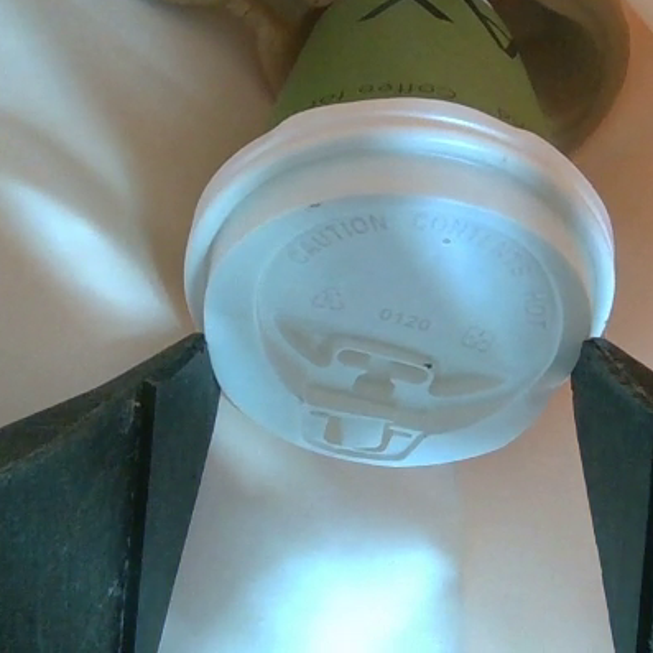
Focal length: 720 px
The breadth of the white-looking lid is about 79 millimetres.
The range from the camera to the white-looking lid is 119 millimetres.
